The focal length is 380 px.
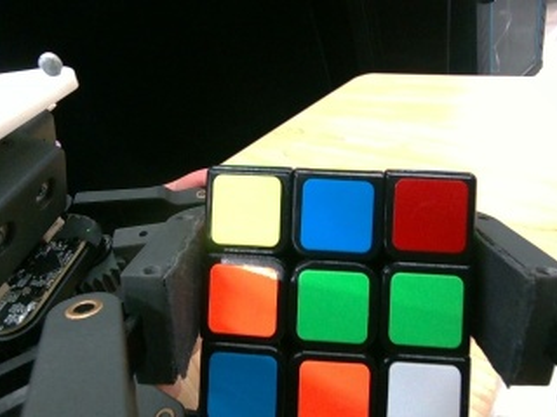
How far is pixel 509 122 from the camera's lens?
1.213ft

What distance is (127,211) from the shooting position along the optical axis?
5.89 inches

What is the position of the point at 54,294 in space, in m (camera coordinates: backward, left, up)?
(-0.119, 0.068, -0.026)

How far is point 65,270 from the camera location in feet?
0.404

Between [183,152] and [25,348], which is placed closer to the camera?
[25,348]

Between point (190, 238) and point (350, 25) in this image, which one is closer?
point (190, 238)

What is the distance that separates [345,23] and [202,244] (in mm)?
1422

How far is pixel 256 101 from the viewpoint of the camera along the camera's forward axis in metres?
1.152

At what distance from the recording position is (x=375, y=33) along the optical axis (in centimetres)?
133.2

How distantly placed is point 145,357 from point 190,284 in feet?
0.050

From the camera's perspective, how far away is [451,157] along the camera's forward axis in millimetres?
352

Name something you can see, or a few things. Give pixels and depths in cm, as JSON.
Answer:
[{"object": "cube", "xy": [338, 301], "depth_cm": 7.9}]

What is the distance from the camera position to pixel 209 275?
3.19 inches

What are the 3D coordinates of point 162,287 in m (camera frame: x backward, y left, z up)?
(-0.065, 0.020, -0.013)

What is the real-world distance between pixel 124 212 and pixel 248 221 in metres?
0.087

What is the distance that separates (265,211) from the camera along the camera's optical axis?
0.265 ft

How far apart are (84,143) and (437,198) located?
0.935 m

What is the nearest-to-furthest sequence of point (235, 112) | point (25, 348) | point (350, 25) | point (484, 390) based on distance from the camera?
point (25, 348), point (484, 390), point (235, 112), point (350, 25)
